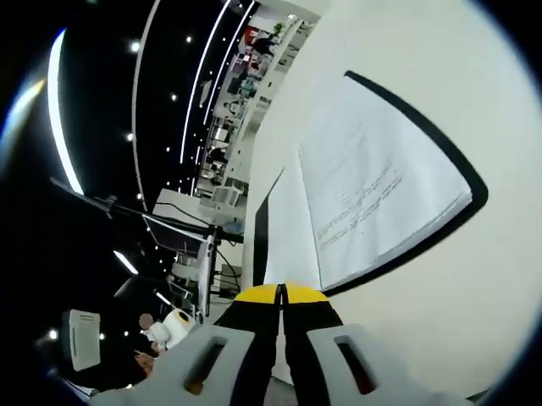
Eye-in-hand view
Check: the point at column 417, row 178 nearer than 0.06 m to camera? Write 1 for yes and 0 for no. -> 0
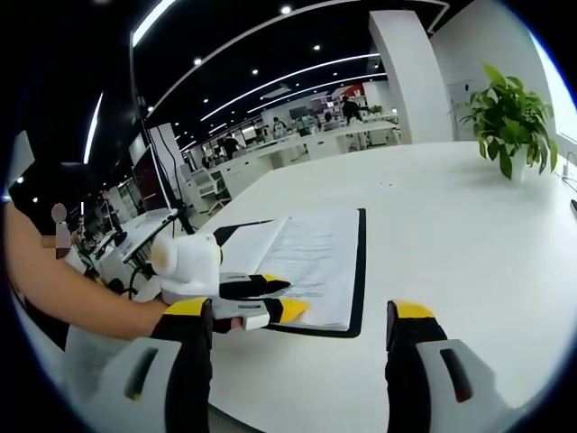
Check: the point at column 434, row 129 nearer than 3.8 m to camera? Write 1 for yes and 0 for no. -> 1
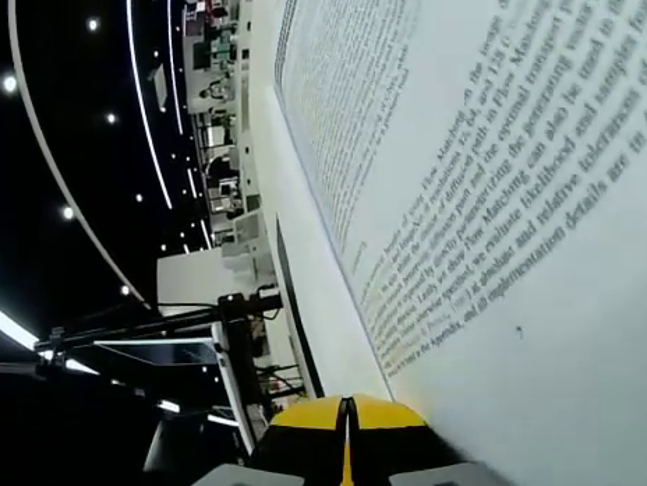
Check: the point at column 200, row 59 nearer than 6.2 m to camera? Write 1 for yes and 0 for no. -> 1
